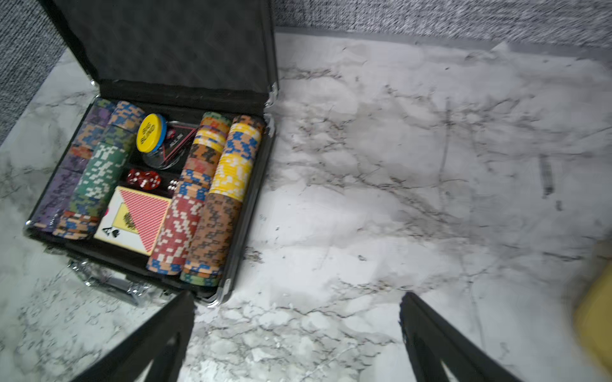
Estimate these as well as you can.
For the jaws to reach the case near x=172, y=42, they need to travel 6.0in to the left, 4.6in up and 9.2in forward.
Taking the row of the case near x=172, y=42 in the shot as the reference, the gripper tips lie below it.
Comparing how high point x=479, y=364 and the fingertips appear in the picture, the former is lower.
